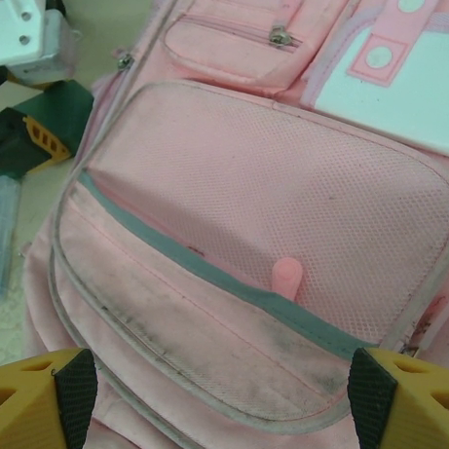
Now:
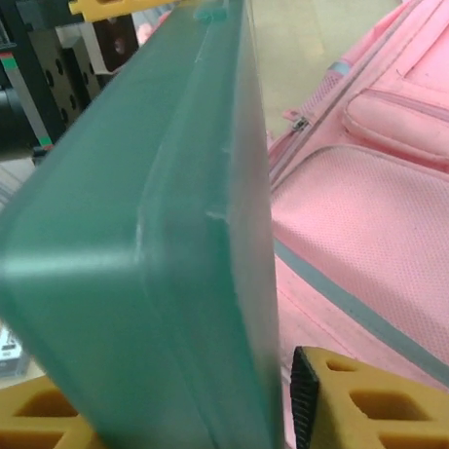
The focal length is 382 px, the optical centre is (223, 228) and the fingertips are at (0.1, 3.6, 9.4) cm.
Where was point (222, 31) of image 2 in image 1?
out of view
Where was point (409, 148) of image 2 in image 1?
[223, 74]
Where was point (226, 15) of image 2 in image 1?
out of view
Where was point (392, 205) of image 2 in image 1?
[213, 136]
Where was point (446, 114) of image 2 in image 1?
[254, 33]
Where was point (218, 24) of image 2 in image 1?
out of view
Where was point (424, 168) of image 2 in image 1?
[238, 93]
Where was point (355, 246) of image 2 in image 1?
[181, 185]
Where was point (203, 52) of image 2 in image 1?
out of view
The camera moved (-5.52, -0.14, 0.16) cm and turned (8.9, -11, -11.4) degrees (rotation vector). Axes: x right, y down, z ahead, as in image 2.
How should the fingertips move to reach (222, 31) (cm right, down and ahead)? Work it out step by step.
Match in image 1: out of view, so can't triangulate
Depth by eye: about 8.9 cm
Right of the camera = (x - centre x) * depth / focal length = (222 - 223) * 8.9 / 382 = 0.0 cm
Down from the camera = (y - centre y) * depth / focal length = (31 - 228) * 8.9 / 382 = -4.6 cm
From the fingertips = (right, down, depth) - fingertips = (0.0, -4.6, 8.9) - (0.1, 3.6, 9.4) = (-0.1, -8.2, -0.5) cm
Between the fingers? no
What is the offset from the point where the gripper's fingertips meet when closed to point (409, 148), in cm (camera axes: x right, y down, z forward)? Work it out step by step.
Match in image 1: (223, 74)
Lens distortion: small
With the camera's turn undone = (223, 74) rotated by (-8.9, 11, 11.4) degrees = (319, 146)
Shift in x = 319 - 409 = -90 px
Pixels from centre = 319 - 223 = 96 px
Depth = (focal length * move right - pixels from centre * move ahead) / shift = (382 * (-5.52) - 96 * 0.16) / (-90) = (-2108.64 - 15.36) / (-90) = -2124 / (-90) = 23.6 cm
Right of the camera = (x - centre x) * depth / focal length = (409 - 223) * 23.6 / 382 = 11.5 cm
Down from the camera = (y - centre y) * depth / focal length = (148 - 228) * 23.6 / 382 = -4.9 cm
From the fingertips = (right, down, depth) - fingertips = (11.5, -4.9, 23.6) - (0.1, 3.6, 9.4) = (11.4, -8.5, 14.2) cm
Between the fingers? no
